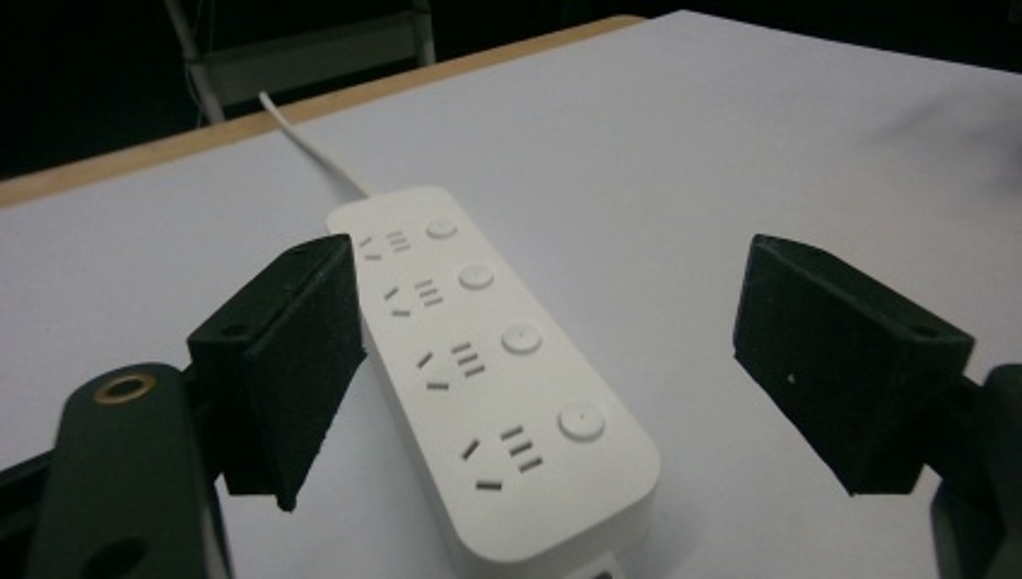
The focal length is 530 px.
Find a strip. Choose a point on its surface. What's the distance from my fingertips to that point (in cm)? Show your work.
Where the fingertips would meet: pixel (534, 267), depth ≈ 10.8 cm
Strip: pixel (495, 363), depth ≈ 19.6 cm
Forward = object depth - fingertip depth = 19.6 - 10.8 = 8.8 cm
Right of the fingertips ≈ -1.1 cm
Down from the fingertips ≈ 3.2 cm
Total distance = √(forward² + right² + down²) = √(8.8² + (-1.1)² + 3.2²) = 9.4 cm
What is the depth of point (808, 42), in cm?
61.4
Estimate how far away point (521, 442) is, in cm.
17.0
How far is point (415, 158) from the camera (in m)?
0.39
